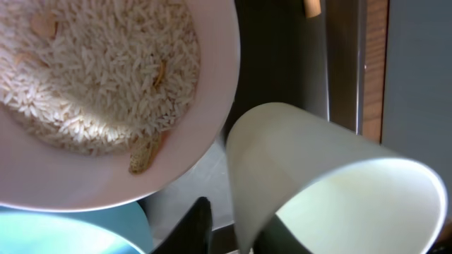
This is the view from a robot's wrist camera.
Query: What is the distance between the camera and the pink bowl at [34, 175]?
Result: 9.5 cm.
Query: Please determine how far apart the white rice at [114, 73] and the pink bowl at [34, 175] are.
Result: 5.4 cm.
